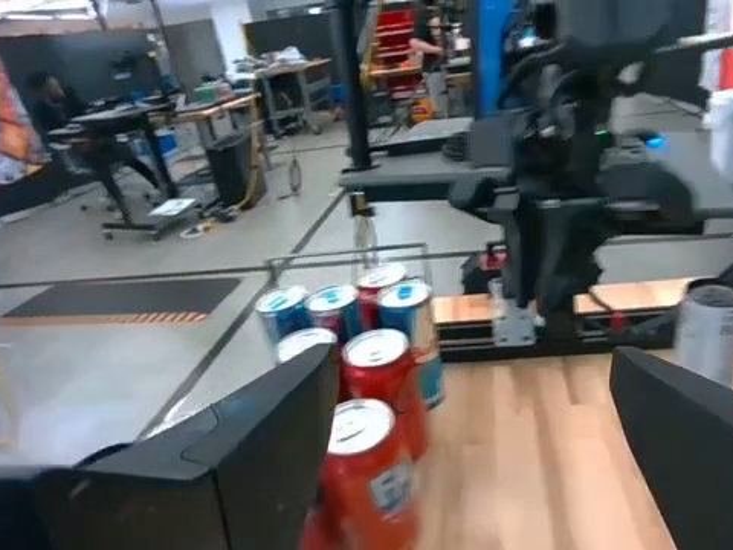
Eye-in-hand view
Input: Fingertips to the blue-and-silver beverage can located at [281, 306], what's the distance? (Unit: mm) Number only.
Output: 422
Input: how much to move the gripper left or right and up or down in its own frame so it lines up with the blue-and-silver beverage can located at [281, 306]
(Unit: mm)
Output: left by 162, down by 141
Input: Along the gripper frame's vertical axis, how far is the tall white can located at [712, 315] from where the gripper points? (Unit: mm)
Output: down by 129
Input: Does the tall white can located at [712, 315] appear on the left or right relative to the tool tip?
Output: right
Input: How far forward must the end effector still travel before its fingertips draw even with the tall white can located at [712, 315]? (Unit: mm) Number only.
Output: 316
